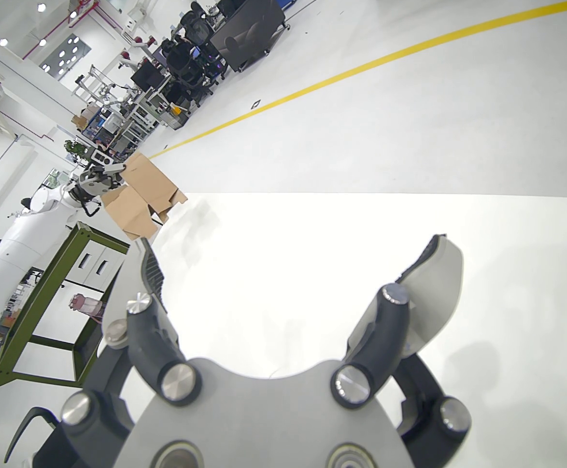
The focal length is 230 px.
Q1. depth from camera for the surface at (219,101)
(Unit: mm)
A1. 3471

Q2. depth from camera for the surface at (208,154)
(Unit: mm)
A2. 2677

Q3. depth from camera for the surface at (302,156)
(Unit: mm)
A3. 1575

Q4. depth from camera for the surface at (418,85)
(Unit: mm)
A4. 1221

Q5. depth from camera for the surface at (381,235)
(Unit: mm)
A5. 316

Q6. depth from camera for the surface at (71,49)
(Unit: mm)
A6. 4490

